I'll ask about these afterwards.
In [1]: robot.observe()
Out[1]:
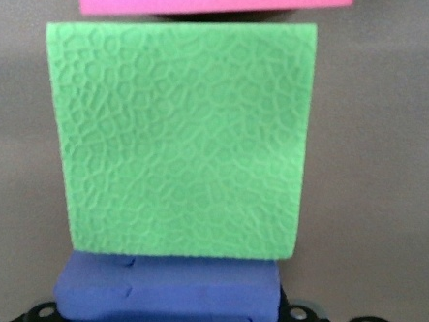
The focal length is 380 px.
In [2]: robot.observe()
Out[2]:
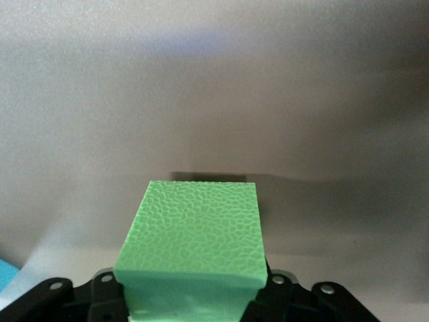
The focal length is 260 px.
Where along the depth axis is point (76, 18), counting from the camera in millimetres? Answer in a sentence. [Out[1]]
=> Point (76, 18) is at a depth of 134 millimetres.
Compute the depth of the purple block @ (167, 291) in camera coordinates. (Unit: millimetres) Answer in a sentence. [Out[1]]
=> By my estimate, the purple block @ (167, 291) is 100 millimetres from the camera.
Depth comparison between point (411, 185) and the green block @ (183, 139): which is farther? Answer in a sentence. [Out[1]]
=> Of the two, point (411, 185) and the green block @ (183, 139), the farther is point (411, 185).
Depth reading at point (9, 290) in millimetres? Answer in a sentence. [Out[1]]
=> The image puts point (9, 290) at a depth of 183 millimetres.
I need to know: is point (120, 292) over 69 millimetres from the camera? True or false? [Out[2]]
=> True.
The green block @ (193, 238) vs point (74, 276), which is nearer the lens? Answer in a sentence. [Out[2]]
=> Looking at the green block @ (193, 238) and point (74, 276), the camera sits closer to the green block @ (193, 238).
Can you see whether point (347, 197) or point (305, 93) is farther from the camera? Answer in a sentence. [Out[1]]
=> Depth comparison of point (347, 197) and point (305, 93): the farther is point (347, 197).
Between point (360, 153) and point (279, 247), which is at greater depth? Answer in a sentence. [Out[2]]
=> Of the two, point (360, 153) and point (279, 247), the farther is point (279, 247).
